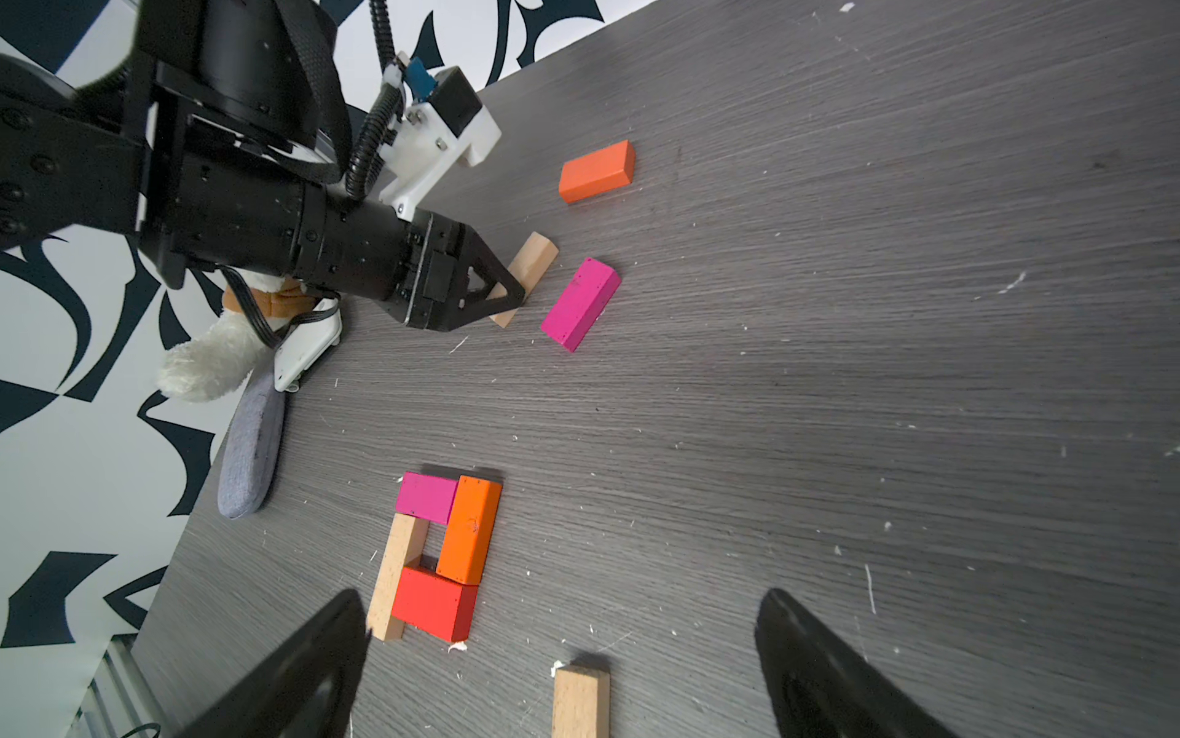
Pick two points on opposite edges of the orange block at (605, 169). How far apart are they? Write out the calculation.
True size ~ 6.4 cm
Opposite edges: (559, 187), (634, 159)
Apparent size = sqrt((634 - 559)**2 + (187 - 159)**2) = 80 px
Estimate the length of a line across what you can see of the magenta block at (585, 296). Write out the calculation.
True size ~ 5.9 cm
Opposite edges: (556, 340), (607, 265)
Apparent size = sqrt((607 - 556)**2 + (340 - 265)**2) = 91 px
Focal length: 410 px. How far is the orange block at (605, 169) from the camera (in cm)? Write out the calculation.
Distance from the camera = focal length * true size / apparent size = 410 * 6.4 / 80 = 32.8 cm
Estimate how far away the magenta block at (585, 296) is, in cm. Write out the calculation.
Distance from the camera = focal length * true size / apparent size = 410 * 5.9 / 91 = 26.6 cm
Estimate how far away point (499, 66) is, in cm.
52.8
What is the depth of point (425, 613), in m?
0.264
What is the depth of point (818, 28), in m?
0.280
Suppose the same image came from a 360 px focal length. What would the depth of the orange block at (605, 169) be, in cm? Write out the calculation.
Distance from the camera = focal length * true size / apparent size = 360 * 6.4 / 80 = 28.8 cm
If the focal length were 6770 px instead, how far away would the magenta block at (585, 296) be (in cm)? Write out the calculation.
Distance from the camera = focal length * true size / apparent size = 6770 * 5.9 / 91 = 438.9 cm
